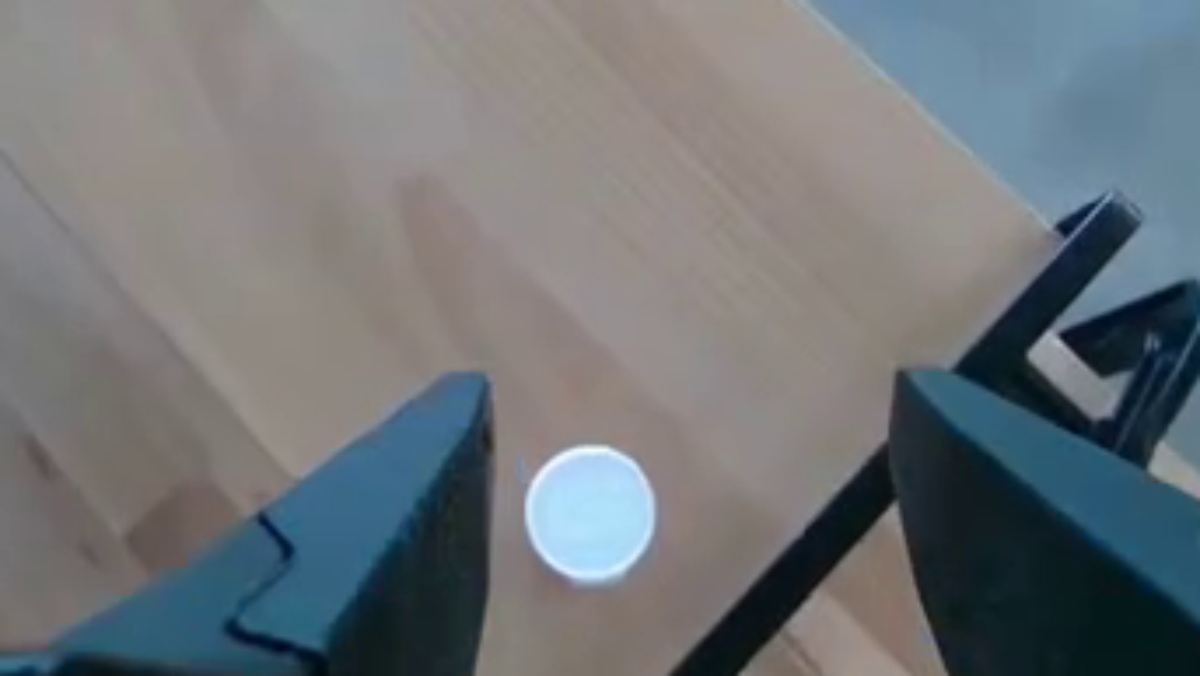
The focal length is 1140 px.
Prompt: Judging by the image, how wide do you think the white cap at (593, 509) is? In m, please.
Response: The white cap at (593, 509): about 0.025 m.

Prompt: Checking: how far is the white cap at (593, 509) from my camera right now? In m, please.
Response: It's roughly 0.229 m from the lens.

